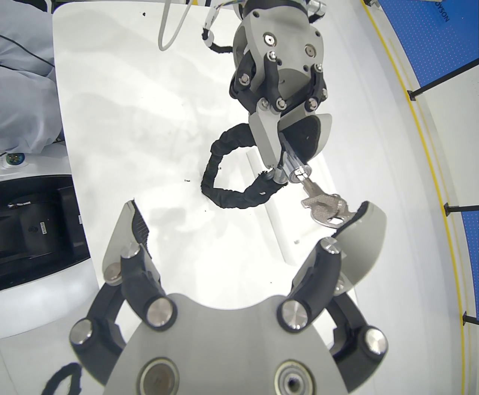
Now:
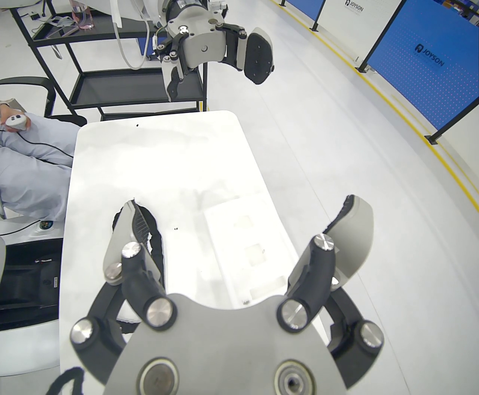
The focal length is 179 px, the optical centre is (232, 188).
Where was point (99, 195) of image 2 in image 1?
[109, 118]
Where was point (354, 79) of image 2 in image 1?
[359, 10]
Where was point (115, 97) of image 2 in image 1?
out of view
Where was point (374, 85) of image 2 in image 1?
[375, 24]
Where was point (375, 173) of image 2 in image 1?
[361, 121]
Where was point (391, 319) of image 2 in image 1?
hidden
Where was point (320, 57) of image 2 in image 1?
out of view
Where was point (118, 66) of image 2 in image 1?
out of view
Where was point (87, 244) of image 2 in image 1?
[111, 186]
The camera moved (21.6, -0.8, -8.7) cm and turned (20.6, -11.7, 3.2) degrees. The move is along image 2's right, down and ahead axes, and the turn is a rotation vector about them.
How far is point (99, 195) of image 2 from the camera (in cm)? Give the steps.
Match in image 1: (109, 118)
Lens distortion: small
With the camera's turn undone = (109, 118) rotated by (-20.6, 11.7, -3.2) degrees = (161, 194)
Parallax in x = 161 - 99 = 62 px
Pixels from centre = 161 - 232 = -71 px
Depth = (focal length * move right - pixels from centre * move ahead) / parallax = (179 * 21.6 - (-71) * (-8.7)) / 62 = (3866.4 - 617.7) / 62 = 3248.7 / 62 = 52.4 cm
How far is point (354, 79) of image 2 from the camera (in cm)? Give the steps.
Match in image 1: (359, 10)
Lens distortion: too large to triangulate
Depth by eye ≈ 244.3 cm
